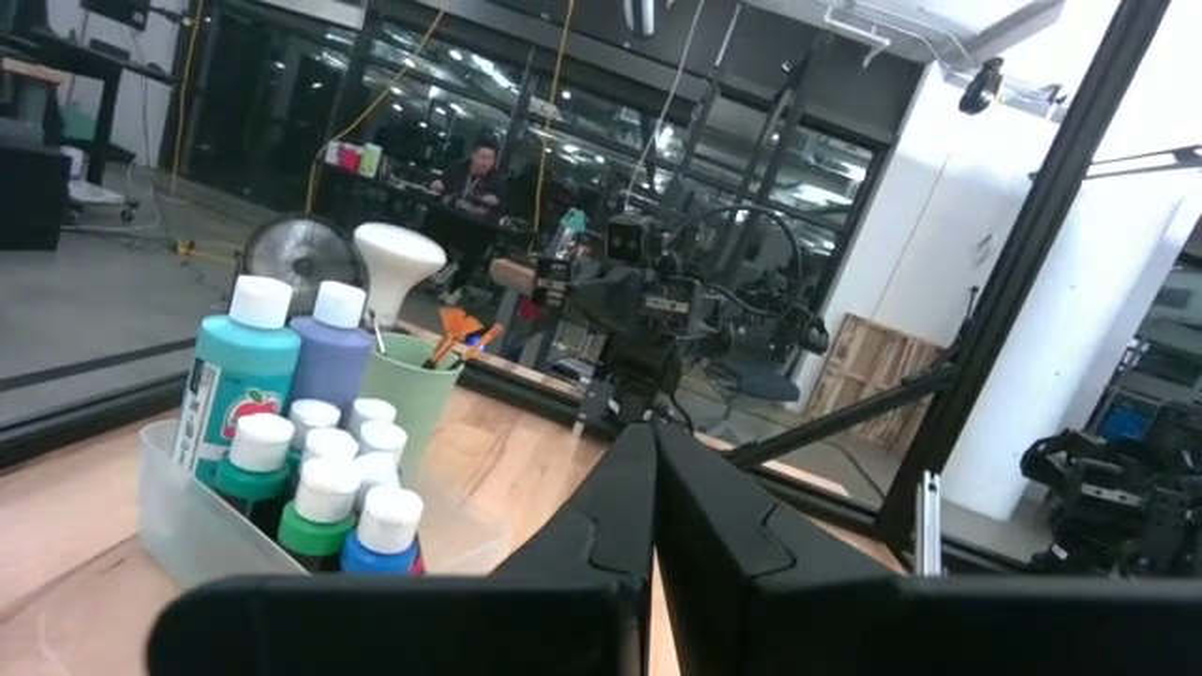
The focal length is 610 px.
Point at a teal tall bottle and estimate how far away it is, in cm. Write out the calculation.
Position in the image: (248, 348)
Endpoints: (223, 457), (263, 279)
Span in pixels = √((263 - 223)² + (457 - 279)²) = 182 px
Actual span ≈ 9.7 cm
Distance = focal length × actual span / span in pixels = 610 × 9.7 / 182 = 32.5 cm
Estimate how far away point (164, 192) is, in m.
4.334
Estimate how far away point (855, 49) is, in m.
4.126
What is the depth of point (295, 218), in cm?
312.7
